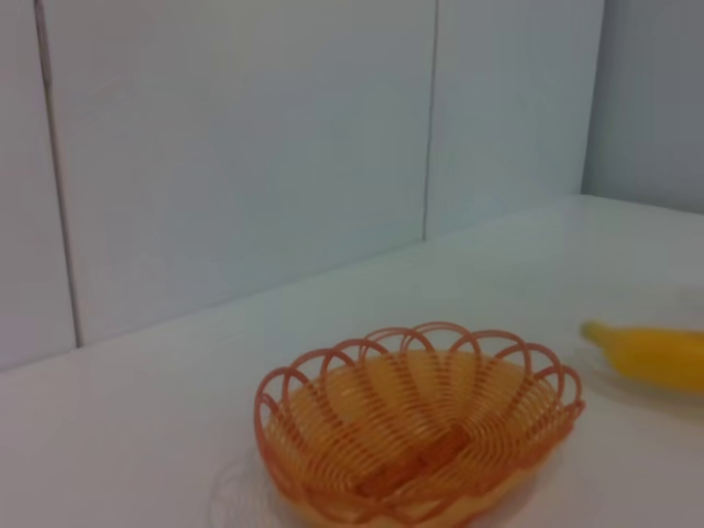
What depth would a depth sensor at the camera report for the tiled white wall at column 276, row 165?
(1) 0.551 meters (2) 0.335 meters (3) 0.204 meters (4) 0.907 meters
1

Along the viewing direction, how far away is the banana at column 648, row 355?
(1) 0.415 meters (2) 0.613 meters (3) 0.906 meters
1

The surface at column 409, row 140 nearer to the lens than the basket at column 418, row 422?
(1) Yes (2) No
2

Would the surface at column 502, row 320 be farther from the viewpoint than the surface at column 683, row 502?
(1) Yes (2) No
1

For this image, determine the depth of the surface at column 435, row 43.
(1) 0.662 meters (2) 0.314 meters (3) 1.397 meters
1

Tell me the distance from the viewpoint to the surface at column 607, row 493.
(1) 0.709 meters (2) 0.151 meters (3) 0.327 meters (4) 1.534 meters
3

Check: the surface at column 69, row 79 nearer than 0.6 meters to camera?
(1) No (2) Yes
2

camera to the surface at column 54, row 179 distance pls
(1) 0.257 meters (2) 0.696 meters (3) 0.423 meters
3

